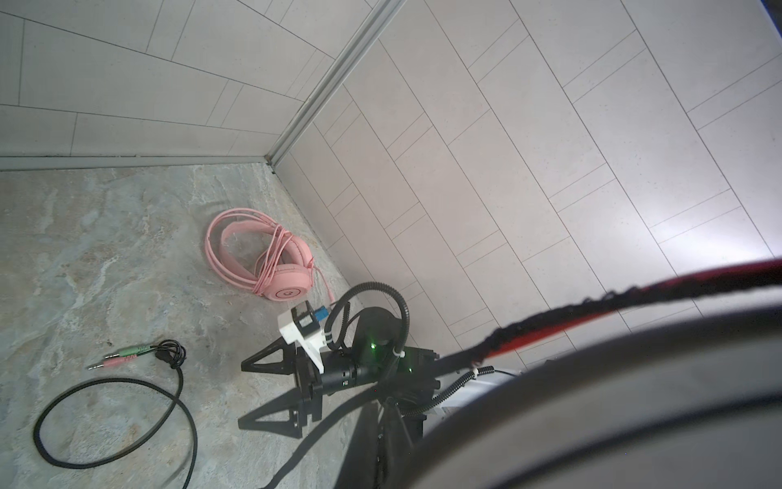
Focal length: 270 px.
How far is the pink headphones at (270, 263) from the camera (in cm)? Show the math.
Physical size ≈ 14.9 cm
Endpoints: (258, 295), (285, 229)
Size in pixels = √((285 - 258)² + (295 - 229)²) = 71 px
Distance = focal length · physical size / size in pixels = 270 · 14.9 / 71 = 56.7 cm
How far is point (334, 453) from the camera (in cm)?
55.1
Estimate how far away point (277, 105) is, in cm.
69.9
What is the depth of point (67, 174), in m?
0.438
